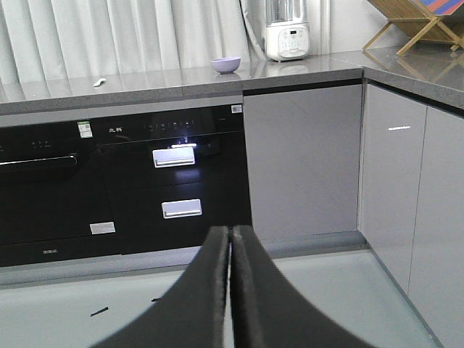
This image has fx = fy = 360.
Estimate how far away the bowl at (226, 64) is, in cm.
156.0
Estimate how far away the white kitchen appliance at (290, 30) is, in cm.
176.6
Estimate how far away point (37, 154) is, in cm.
144.1
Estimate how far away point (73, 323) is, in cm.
140.8
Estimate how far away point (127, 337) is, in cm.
6.0
